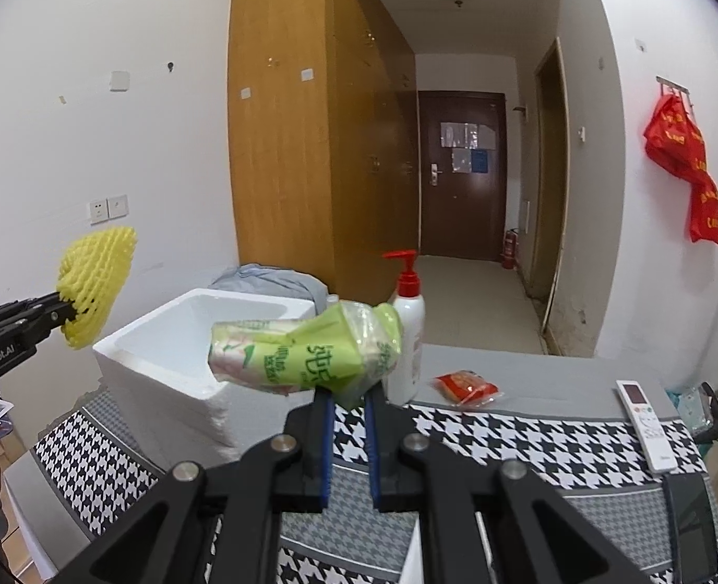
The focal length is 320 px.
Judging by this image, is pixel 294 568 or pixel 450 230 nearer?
pixel 294 568

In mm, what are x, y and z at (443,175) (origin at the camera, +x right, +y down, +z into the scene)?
(1001, -1377, 3522)

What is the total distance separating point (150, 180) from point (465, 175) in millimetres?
3297

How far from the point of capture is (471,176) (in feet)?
11.20

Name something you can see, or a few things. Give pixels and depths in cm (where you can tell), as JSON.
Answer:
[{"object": "white remote", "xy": [648, 423]}, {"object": "dark phone", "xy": [695, 528]}, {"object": "green tissue pack", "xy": [306, 355], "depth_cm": 9.9}, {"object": "box", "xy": [165, 361]}, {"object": "red snack packet", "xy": [468, 387], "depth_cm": 39.9}, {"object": "red-pump lotion bottle", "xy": [408, 329]}]

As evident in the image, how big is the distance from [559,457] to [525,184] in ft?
10.80

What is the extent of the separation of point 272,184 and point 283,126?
0.972 feet

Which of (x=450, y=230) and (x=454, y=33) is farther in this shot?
(x=450, y=230)

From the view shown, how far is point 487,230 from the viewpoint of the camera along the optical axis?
3578 mm

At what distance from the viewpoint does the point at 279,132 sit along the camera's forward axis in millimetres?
1380

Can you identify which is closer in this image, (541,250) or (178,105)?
(178,105)

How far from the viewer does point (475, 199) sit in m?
3.50

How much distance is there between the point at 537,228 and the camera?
2.42 meters

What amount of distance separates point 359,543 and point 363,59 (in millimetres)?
2151

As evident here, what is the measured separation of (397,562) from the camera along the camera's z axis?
201 mm

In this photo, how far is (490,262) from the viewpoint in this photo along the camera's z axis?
3648mm

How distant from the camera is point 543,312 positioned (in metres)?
2.27

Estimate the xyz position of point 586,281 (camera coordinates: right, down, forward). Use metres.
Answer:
(1.147, -0.057, 1.313)
